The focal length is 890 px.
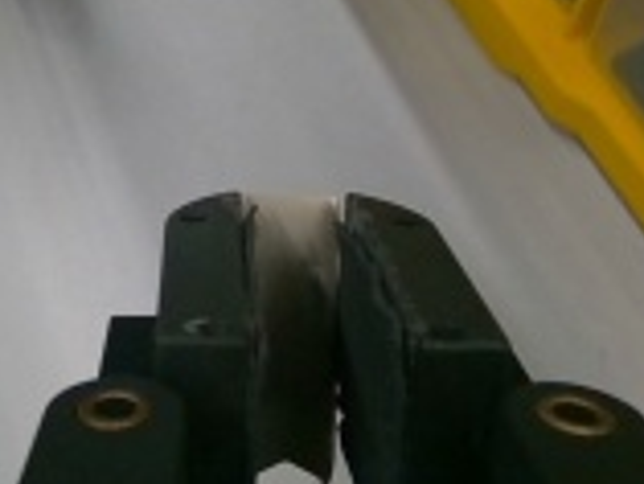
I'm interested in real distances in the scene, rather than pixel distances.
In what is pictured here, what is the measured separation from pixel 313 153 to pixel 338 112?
0.016 meters

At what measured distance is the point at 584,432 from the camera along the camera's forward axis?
69 mm

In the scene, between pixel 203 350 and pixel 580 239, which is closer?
pixel 203 350

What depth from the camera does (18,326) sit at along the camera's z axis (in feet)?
0.789

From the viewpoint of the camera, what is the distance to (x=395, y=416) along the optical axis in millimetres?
77

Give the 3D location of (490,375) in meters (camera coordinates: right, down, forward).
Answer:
(0.013, 0.011, 0.076)

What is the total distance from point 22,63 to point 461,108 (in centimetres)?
14.0

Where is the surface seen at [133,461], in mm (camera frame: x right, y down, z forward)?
(-13, 16, 63)

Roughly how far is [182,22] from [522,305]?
0.456 feet

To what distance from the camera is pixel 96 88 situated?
0.906 ft

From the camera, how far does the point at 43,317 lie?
24.2 centimetres

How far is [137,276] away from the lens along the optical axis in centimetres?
24.9

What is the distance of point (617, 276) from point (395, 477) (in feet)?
0.636

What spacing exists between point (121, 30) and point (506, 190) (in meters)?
0.132

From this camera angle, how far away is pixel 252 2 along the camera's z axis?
0.294m

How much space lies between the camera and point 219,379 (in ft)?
0.245

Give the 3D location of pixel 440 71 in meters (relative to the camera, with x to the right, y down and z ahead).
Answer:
(0.036, -0.053, 0.284)

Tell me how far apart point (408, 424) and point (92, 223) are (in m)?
0.195

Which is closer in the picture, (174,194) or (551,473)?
(551,473)

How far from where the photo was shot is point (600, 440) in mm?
69

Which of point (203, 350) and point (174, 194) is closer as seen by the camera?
point (203, 350)
